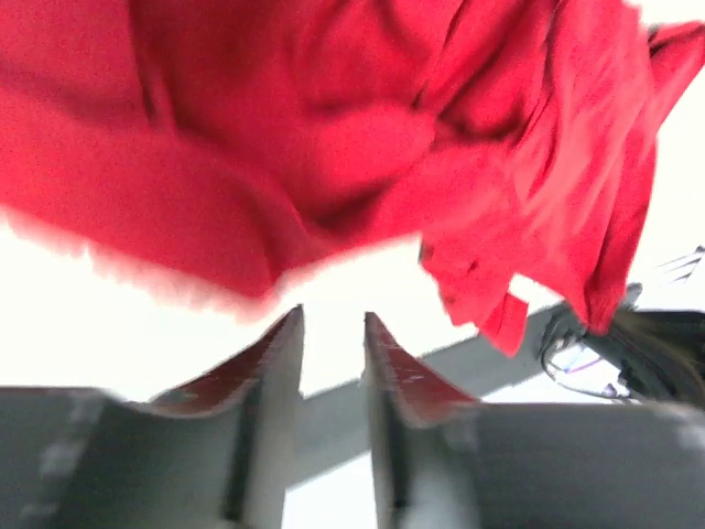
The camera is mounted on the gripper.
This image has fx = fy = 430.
How far does the red cloth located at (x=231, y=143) sit from the gripper fingertips?
around 9.1 centimeters
